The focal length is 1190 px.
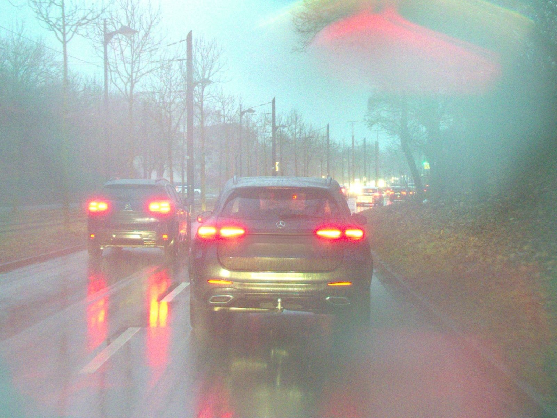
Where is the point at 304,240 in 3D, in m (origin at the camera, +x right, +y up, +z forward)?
(0.24, -0.29, 11.22)

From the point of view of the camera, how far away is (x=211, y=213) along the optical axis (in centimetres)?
1126

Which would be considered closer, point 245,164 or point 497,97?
point 245,164

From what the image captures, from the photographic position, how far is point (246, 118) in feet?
36.8

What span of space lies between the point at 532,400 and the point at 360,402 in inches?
120

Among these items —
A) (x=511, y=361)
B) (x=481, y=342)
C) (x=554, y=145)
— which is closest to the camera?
(x=511, y=361)

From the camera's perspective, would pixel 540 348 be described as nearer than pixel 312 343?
Yes

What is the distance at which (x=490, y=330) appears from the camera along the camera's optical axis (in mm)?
11296

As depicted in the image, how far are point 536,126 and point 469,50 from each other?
6487mm

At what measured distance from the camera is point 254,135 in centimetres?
1122

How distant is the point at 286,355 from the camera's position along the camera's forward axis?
1118 cm

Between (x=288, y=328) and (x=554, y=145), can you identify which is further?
(x=554, y=145)

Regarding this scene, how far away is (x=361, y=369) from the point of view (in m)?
11.1

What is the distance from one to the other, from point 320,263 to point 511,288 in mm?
3779

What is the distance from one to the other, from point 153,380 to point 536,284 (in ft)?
16.4

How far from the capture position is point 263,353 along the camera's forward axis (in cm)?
1119

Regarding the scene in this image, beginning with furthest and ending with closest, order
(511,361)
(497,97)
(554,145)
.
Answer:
(554,145), (497,97), (511,361)

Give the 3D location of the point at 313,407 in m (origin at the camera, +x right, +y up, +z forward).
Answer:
(0.32, -1.84, 11.14)

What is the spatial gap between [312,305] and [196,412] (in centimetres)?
145

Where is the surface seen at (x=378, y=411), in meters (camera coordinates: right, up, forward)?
(0.93, -1.86, 11.01)

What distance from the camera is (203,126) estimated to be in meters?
11.2

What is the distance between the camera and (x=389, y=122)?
11182 millimetres

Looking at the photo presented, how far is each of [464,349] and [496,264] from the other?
6602mm
